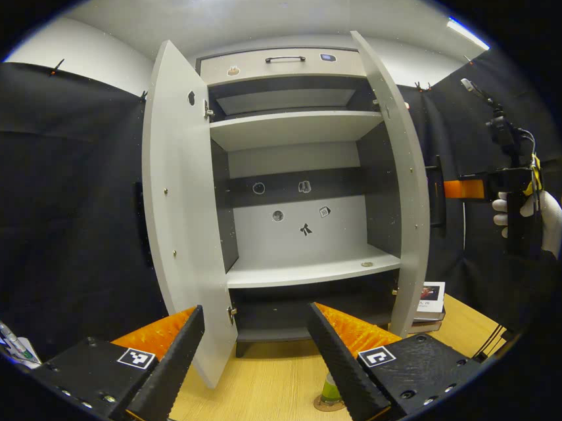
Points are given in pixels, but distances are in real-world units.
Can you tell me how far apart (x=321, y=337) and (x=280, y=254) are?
64.4 cm

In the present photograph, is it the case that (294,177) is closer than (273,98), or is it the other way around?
(273,98)

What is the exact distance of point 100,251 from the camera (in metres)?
0.642

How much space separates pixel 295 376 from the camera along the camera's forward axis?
1.374 feet

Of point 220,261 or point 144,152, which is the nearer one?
point 144,152

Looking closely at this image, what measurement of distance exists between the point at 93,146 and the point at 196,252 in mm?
797

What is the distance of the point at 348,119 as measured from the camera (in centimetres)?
49.5

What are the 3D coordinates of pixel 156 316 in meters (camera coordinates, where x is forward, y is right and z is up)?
(0.859, -0.650, -0.643)

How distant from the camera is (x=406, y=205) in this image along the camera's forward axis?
453 mm

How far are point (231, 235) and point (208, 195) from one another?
0.266 meters

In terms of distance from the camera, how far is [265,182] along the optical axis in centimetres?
73.3

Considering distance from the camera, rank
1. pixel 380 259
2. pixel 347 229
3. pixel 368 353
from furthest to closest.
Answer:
pixel 347 229, pixel 380 259, pixel 368 353

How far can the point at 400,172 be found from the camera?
18.15 inches

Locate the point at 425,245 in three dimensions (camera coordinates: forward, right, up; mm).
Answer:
(379, 318, -83)

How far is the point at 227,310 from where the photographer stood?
1.470 feet

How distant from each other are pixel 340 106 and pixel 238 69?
1.384ft

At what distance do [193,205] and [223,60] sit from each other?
0.492 metres

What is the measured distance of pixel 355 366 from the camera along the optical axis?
0.211ft

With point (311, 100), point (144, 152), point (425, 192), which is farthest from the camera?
point (311, 100)

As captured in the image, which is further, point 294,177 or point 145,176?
point 294,177

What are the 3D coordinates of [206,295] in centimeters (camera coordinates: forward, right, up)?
(34.7, -13.4, -17.8)

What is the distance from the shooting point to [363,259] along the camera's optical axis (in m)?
0.578

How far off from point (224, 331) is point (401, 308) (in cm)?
45.2
